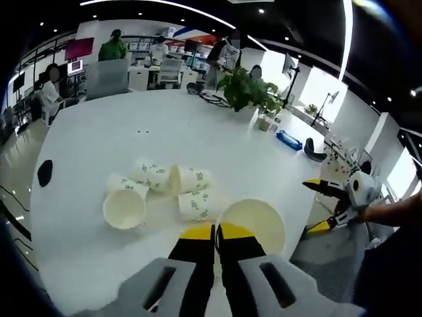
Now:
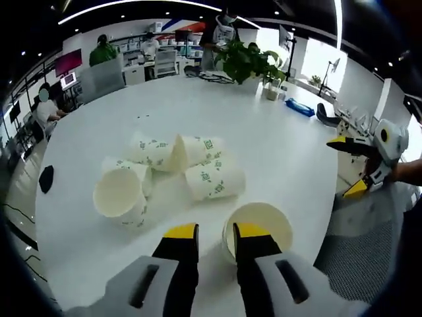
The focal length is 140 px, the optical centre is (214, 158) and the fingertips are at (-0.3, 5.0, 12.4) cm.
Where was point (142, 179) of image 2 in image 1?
[144, 199]
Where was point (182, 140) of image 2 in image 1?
[179, 170]
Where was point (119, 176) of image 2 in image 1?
[127, 196]
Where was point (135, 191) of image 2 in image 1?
[140, 211]
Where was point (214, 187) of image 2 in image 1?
[200, 214]
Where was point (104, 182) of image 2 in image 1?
[112, 198]
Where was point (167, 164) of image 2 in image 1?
[163, 186]
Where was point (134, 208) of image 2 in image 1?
[139, 223]
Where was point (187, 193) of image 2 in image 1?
[178, 213]
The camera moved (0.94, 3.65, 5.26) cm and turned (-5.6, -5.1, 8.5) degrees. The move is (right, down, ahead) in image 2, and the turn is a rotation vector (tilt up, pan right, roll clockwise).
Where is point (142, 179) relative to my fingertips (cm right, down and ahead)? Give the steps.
In image 1: (144, 199)
Lens distortion: too large to triangulate
Depth ≈ 19.2 cm
Right of the camera ≈ -10.9 cm
Down from the camera ≈ 3.2 cm
From the fingertips = (right, down, depth) - fingertips = (-10.9, 3.2, 19.2) - (-0.3, 5.0, 12.4) = (-10.6, -1.8, 6.8) cm
Between the fingers? no
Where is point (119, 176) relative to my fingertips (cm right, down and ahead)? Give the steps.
In image 1: (127, 196)
Lens distortion: large, but it has little effect on this depth
Corrected for the turn = (127, 196) rotated by (5.6, 5.1, -8.5) degrees = (150, 191)
Parallax in x = 150 - 119 = 31 px
Pixels from centre = 150 - 214 = -64 px
Depth = (focal length · move right - pixels from centre · move ahead) / parallax = (140 · 0.94 - (-64) · 5.26) / 31 = (131.6 - (-336.64)) / 31 = 468.24 / 31 = 15.1 cm
Right of the camera ≈ -12.3 cm
Down from the camera ≈ 2.3 cm
From the fingertips = (right, down, depth) - fingertips = (-12.3, 2.3, 15.1) - (-0.3, 5.0, 12.4) = (-12.0, -2.7, 2.7) cm
Between the fingers? no
